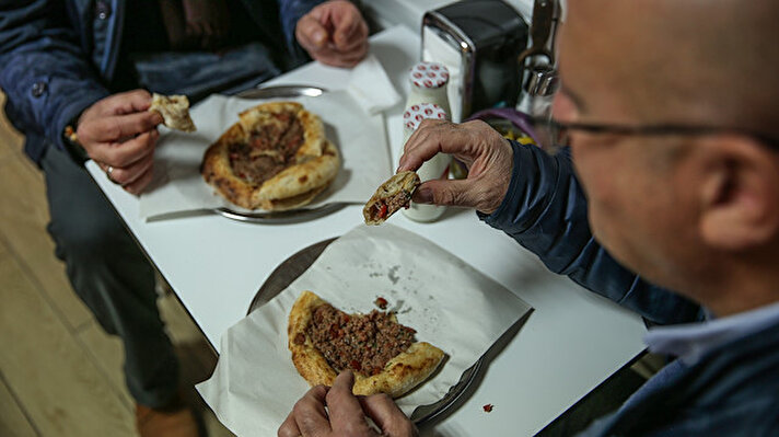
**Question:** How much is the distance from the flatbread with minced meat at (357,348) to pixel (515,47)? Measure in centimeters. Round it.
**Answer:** approx. 50 cm

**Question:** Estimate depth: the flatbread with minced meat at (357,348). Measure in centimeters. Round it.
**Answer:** approx. 110 cm

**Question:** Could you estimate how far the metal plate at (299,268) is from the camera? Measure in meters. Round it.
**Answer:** approx. 1.17 m

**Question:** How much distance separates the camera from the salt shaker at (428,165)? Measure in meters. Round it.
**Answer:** approx. 1.19 m

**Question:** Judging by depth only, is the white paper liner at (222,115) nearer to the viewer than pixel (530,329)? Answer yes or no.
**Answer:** no

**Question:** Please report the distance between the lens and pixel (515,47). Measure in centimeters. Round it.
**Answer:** approx. 133 cm

